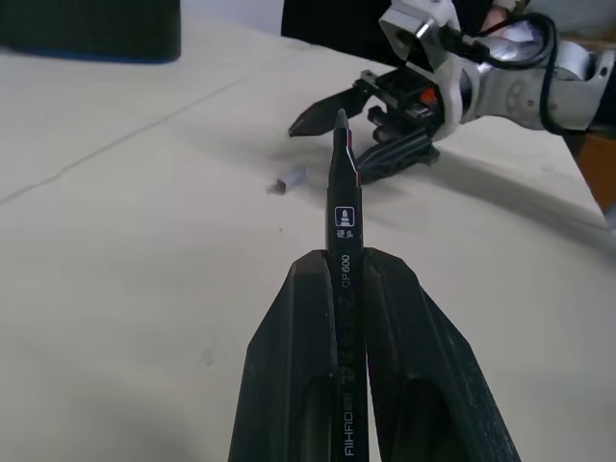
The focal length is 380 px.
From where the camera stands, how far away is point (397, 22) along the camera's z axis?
0.234 meters

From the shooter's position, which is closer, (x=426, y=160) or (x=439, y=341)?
(x=439, y=341)

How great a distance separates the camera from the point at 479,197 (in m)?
0.312

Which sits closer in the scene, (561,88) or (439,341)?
(439,341)

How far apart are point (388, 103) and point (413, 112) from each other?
0.82 inches

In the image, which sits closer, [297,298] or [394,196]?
[297,298]

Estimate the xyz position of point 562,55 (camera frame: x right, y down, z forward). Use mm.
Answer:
(183, -127, 268)

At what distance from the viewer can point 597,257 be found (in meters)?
0.277

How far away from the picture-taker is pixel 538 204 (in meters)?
0.324

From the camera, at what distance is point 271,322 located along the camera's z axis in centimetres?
6.9

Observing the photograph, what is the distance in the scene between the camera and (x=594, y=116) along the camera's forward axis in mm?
279

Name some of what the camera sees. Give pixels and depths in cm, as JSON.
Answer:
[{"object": "marker", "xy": [344, 192], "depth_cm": 9.5}]

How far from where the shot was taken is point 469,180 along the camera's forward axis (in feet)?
1.100

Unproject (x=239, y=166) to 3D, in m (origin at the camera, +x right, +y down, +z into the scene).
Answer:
(-0.052, -0.051, 0.289)

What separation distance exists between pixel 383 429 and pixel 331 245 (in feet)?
0.133

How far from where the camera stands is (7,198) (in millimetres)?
220

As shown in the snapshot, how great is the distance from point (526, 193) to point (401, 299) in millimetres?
324

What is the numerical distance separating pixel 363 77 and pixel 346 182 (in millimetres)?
225
